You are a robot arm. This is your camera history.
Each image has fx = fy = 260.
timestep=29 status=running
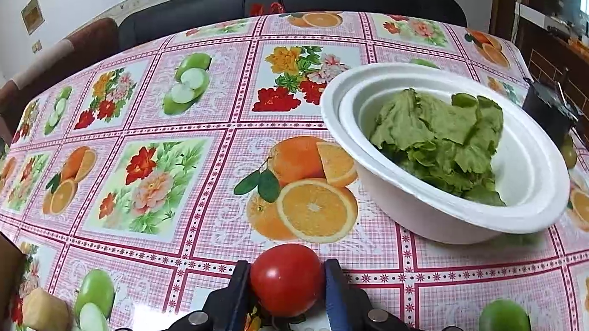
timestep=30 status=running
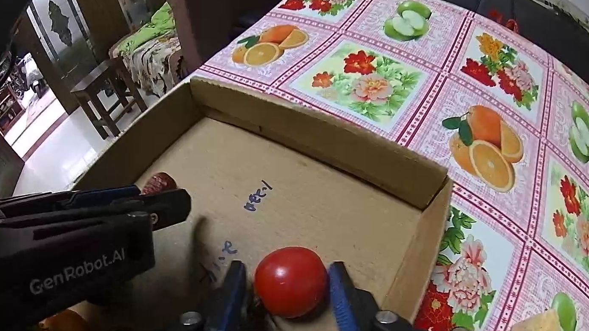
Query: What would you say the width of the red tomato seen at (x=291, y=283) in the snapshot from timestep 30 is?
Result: 0.031 m.
